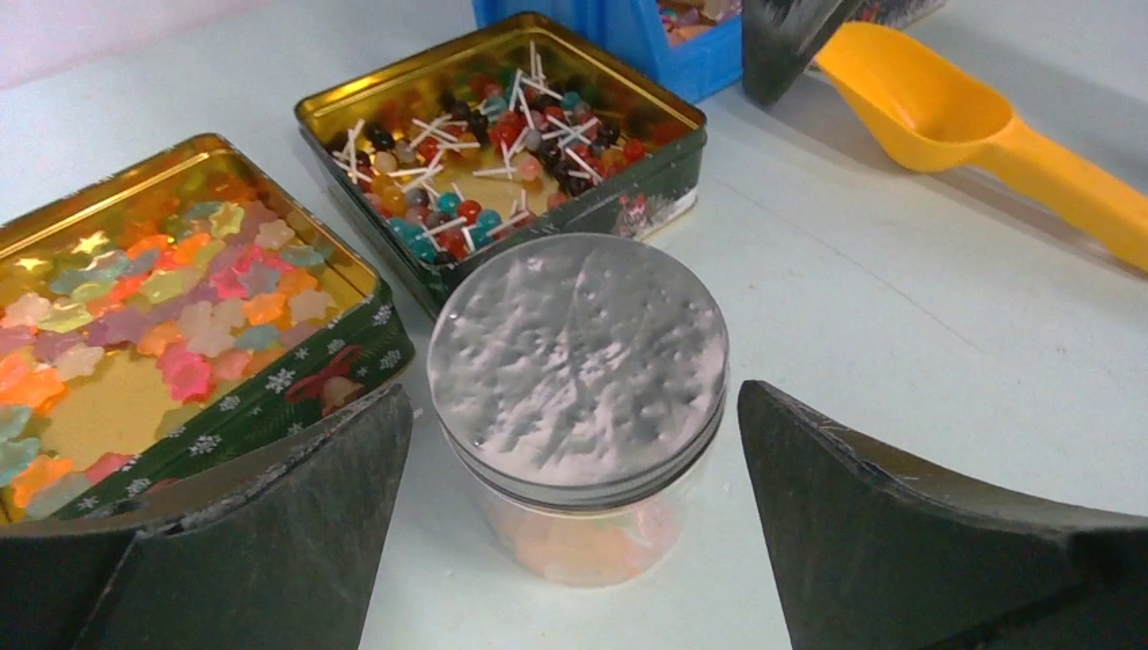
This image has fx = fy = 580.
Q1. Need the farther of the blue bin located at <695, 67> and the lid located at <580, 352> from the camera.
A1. the blue bin

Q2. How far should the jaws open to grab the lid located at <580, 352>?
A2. 0.080 m

